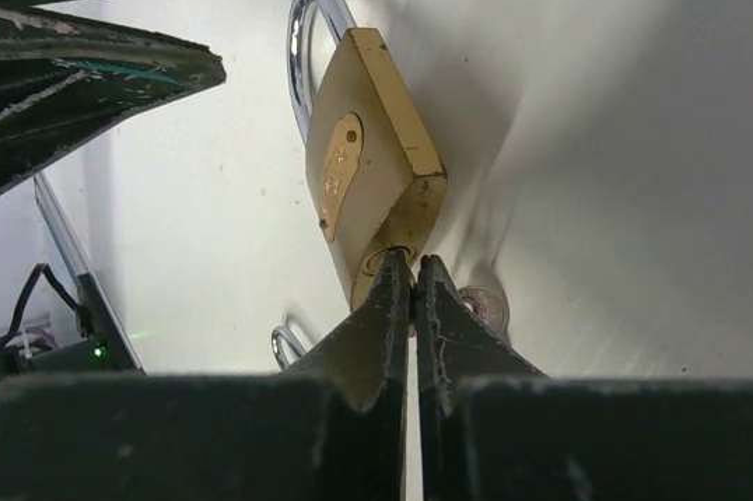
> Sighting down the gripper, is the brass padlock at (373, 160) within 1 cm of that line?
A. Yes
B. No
B
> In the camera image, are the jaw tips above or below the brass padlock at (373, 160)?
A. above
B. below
B
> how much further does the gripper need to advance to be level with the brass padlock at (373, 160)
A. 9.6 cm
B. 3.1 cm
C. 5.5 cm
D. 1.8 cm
D
